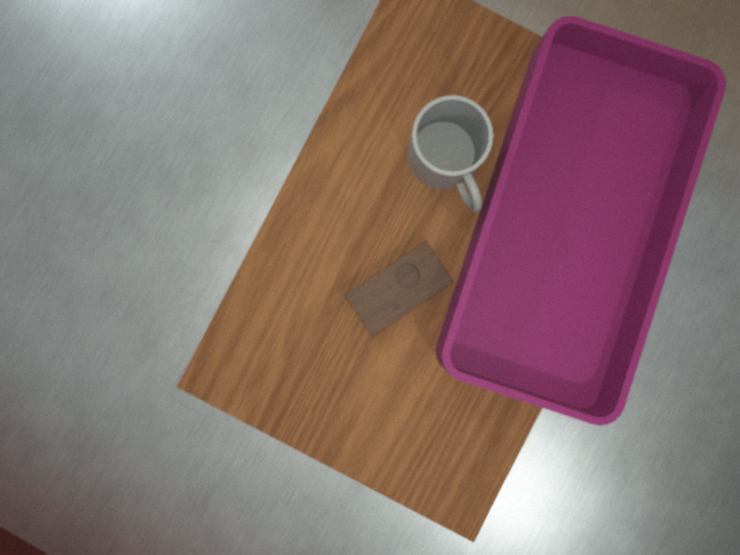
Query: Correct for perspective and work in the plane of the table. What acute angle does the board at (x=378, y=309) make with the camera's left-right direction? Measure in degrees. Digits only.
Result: 34
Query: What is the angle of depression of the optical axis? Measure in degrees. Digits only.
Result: 88
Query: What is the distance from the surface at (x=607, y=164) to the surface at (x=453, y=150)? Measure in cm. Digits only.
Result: 18.0
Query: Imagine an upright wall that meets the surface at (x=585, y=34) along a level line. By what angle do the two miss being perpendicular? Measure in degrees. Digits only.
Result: 89
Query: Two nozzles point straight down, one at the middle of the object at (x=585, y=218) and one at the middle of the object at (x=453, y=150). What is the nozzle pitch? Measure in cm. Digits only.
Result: 16.8
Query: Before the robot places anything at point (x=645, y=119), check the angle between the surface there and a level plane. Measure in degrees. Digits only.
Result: 0
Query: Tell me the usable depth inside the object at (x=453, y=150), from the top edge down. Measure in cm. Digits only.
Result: 8.5
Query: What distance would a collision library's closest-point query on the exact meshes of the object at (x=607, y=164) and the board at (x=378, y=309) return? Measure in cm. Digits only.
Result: 0.5
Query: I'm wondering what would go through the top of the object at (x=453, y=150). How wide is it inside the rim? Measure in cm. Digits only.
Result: 7.5
